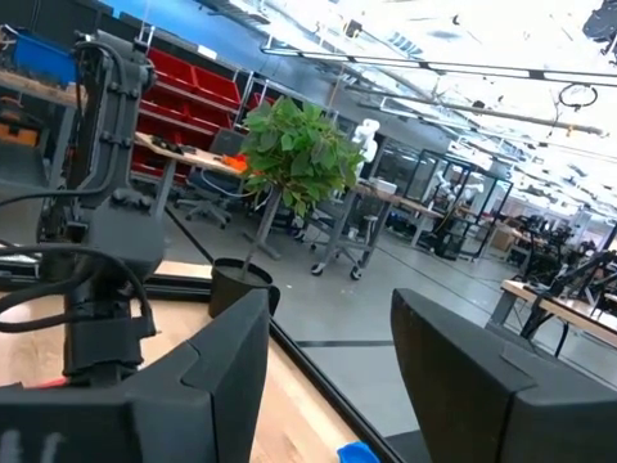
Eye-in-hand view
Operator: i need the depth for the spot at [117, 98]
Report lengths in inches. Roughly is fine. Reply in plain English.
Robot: The spot at [117, 98] appears at a camera distance of 16 inches.
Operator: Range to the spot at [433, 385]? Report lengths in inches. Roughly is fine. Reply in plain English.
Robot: From the lens, the spot at [433, 385] is about 3 inches away.
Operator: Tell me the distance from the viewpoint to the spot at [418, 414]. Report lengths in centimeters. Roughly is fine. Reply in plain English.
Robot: From where the picture was taken, the spot at [418, 414] is about 9 centimeters away.
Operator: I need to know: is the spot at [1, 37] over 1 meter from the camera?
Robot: Yes
